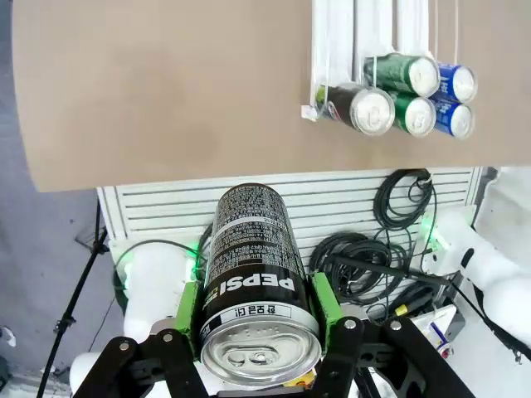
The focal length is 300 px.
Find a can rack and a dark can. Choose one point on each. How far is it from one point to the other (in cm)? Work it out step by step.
Can rack: pixel (353, 31), depth ≈ 39.9 cm
Dark can: pixel (259, 333), depth ≈ 10.6 cm
Offset across the image ≈ 34.3 cm
Depth offset = 39.9 - 10.6 = 29.3 cm
Total distance = √(offset across the image² + depth offset²) = √(34.3² + 29.3²) = 45.1 cm
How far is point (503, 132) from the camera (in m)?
0.54
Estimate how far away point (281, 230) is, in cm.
16.5
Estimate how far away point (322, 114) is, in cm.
41.3
